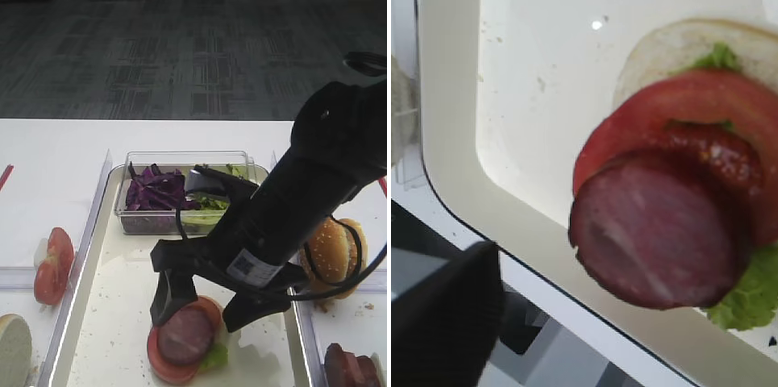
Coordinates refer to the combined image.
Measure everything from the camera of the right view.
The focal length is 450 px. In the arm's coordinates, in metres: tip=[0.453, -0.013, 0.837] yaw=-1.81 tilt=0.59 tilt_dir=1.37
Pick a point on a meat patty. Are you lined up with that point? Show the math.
Meat patty: pixel (654, 239)
Where the gripper would land: (677, 247)
Error right in the picture ≈ -0.008 m
Error up in the picture ≈ 0.000 m
Picture right, in the arm's axes = (cos(yaw), sin(yaw)) = (cos(-1.81), sin(-1.81)) = (-0.237, -0.972)
Picture up, in the arm's axes = (-sin(yaw), cos(yaw)) = (0.972, -0.237)
Move = error right × picture right + error up × picture up = -0.008 × (-0.237, -0.972) + 0.000 × (0.972, -0.237) = (0.002, 0.008) m
New position = tip + move = (0.453, -0.013) + (0.002, 0.008) = (0.455, -0.005) m
Distance to move = √(0.002² + 0.008²) = 0.008 m
Lined up (within 0.02 m)? 0.008 < 0.02, so yes
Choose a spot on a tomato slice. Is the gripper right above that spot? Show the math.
Tomato slice: pixel (770, 144)
Where the gripper would land: (677, 247)
Error right in the picture ≈ 0.019 m
Error up in the picture ≈ 0.031 m
Picture right, in the arm's axes = (cos(yaw), sin(yaw)) = (cos(-1.81), sin(-1.81)) = (-0.237, -0.972)
Picture up, in the arm's axes = (-sin(yaw), cos(yaw)) = (0.972, -0.237)
Move = error right × picture right + error up × picture up = 0.019 × (-0.237, -0.972) + 0.031 × (0.972, -0.237) = (0.026, -0.026) m
New position = tip + move = (0.453, -0.013) + (0.026, -0.026) = (0.479, -0.039) m
Distance to move = √(0.026² + (-0.026)²) = 0.037 m
Lined up (within 0.02 m)? 0.037 ≥ 0.02, so no
